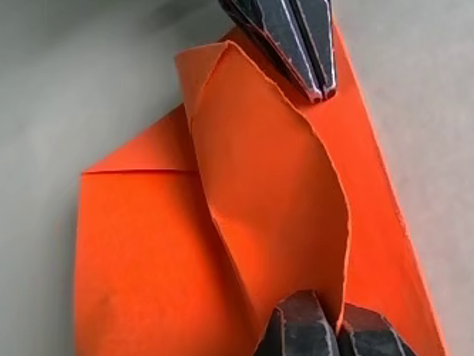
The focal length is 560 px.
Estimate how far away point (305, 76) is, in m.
0.130
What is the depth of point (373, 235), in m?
0.117
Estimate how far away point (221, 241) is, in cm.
12.2
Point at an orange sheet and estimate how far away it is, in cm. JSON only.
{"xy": [252, 200], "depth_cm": 11.8}
